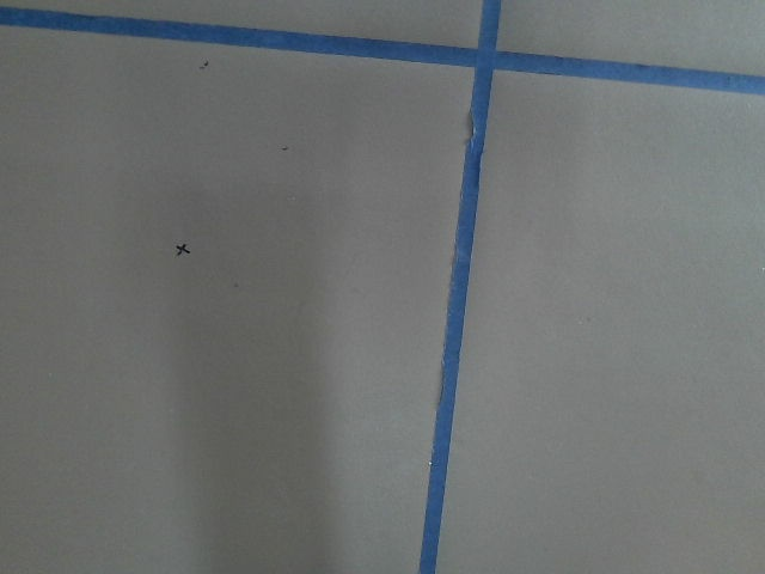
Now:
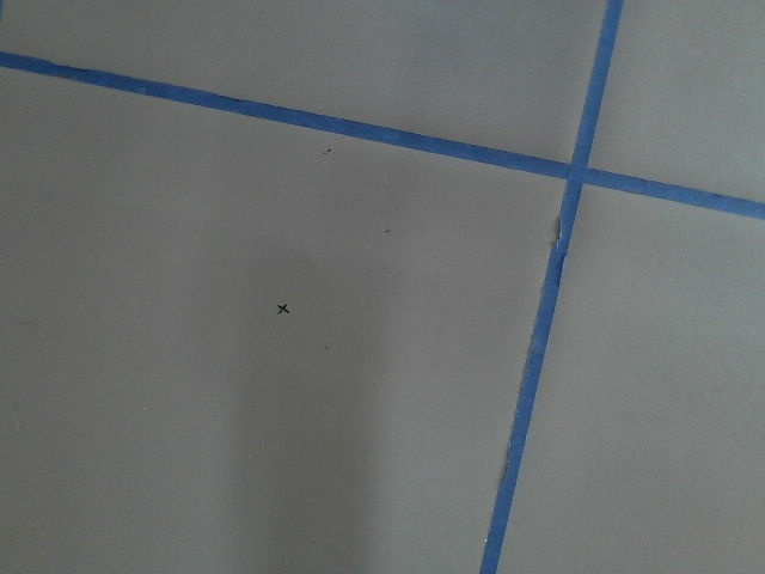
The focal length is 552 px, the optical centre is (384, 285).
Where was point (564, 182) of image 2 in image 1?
[473, 70]
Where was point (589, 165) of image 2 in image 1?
[498, 48]
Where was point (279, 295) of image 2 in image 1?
[175, 235]
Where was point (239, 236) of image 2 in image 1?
[121, 174]
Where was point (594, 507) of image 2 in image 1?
[538, 415]
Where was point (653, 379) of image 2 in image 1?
[587, 276]
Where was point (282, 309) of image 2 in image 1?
[181, 249]
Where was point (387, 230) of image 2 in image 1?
[284, 147]
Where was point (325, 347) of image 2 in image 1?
[235, 285]
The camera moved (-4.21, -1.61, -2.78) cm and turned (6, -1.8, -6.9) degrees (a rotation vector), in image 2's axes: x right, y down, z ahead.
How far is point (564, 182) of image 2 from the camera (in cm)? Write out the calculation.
Same point in image 1: (473, 70)
Lens distortion: small
Without the rotation = (473, 70) rotated by (-6, 1.8, 6.9) degrees = (509, 146)
Disparity in x = 509 − 564 = -55 px
Pixels from centre = 509 − 384 = 125 px
Depth = (focal length × move right − pixels from centre × move ahead) / disparity = (552 × (-4.21) − 125 × (-2.78)) / (-55) = (-2323.92 − (-347.5)) / (-55) = -1976.42 / (-55) = 35.9 cm
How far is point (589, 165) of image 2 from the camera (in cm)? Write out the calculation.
Same point in image 1: (498, 48)
Lens distortion: small
Without the rotation = (498, 48) rotated by (-6, 1.8, 6.9) degrees = (535, 128)
Disparity in x = 535 − 589 = -54 px
Pixels from centre = 535 − 384 = 151 px
Depth = (focal length × move right − pixels from centre × move ahead) / disparity = (552 × (-4.21) − 151 × (-2.78)) / (-54) = (-2323.92 − (-419.78)) / (-54) = -1904.14 / (-54) = 35.3 cm
